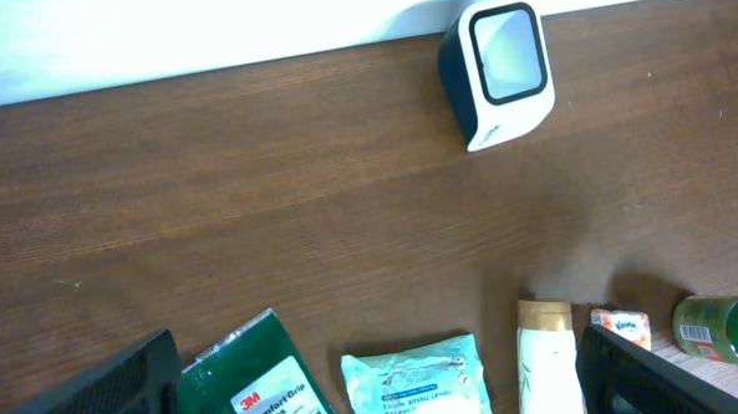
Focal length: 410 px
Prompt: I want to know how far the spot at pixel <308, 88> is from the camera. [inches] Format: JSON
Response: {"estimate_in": 16.3}

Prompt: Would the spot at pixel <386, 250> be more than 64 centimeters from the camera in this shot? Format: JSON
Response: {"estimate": false}

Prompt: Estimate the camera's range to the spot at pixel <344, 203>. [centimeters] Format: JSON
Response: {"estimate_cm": 39.7}

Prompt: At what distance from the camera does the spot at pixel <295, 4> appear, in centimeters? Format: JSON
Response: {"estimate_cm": 35.3}

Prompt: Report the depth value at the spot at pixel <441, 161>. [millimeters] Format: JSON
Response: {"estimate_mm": 423}

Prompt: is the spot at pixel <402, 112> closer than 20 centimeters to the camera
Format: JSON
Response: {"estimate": false}

